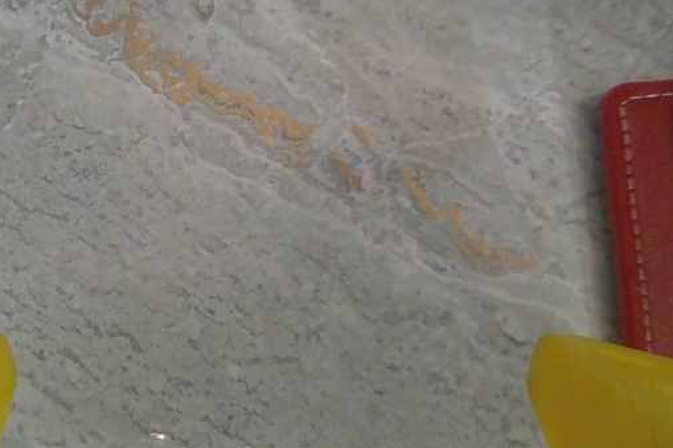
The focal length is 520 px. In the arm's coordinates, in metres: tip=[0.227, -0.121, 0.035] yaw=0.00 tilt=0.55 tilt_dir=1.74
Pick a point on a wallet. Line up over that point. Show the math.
Wallet: pixel (640, 111)
Spot straight below the gripper: (280, 335)
Error right in the picture ~ 0.073 m
Error up in the picture ~ 0.047 m
Picture right, in the arm's axes = (cos(yaw), sin(yaw)) = (cos(0.00), sin(0.00)) = (1.000, 0.000)
Picture up, in the arm's axes = (-sin(yaw), cos(yaw)) = (0.000, 1.000)
Move = error right * picture right + error up * picture up = 0.073 * (1.000, 0.000) + 0.047 * (0.000, 1.000) = (0.073, 0.047) m
Target = tip + move = (0.227, -0.121) + (0.073, 0.047) = (0.300, -0.074) m
Distance to move = sqrt(0.073**2 + 0.047**2) = 0.087 m
Already lined up (within 0.02 m)? 0.087 >= 0.02, so no
